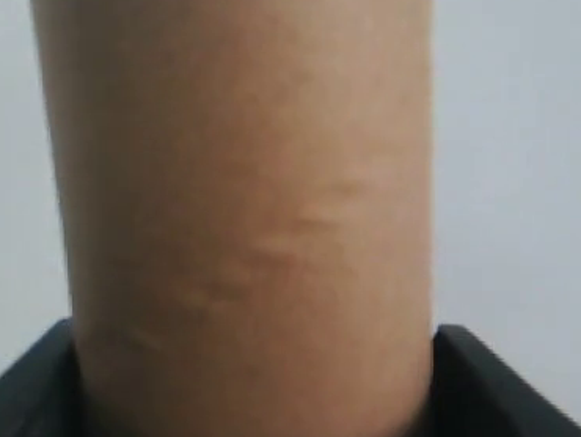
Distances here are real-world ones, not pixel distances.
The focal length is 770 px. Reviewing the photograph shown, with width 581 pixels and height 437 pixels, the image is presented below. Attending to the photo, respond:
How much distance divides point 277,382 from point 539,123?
0.29 meters

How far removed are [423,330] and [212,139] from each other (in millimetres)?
42

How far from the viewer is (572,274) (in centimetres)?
35.8

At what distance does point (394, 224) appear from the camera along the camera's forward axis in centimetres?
9.4

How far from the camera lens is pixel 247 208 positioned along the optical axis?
0.279 ft

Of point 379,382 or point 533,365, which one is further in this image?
point 533,365

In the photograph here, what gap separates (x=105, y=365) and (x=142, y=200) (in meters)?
0.02

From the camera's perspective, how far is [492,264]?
0.38 metres

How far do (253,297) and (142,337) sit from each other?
0.049 feet

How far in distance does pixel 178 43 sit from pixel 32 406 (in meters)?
0.04

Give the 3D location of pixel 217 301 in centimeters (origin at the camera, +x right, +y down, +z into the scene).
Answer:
(-0.8, 0.9, 8.8)

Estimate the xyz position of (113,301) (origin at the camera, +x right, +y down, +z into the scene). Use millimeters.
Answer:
(-21, 10, 93)

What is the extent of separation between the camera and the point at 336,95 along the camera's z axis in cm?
8.3

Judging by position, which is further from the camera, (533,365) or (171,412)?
(533,365)

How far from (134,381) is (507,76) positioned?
296 millimetres

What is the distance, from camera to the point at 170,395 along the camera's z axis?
0.09 meters

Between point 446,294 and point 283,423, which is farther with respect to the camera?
point 446,294

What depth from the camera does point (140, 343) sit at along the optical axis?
0.305 feet

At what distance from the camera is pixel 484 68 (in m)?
0.36

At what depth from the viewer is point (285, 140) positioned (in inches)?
3.27

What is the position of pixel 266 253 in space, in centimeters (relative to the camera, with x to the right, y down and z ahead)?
(-0.3, 0.4, 8.7)
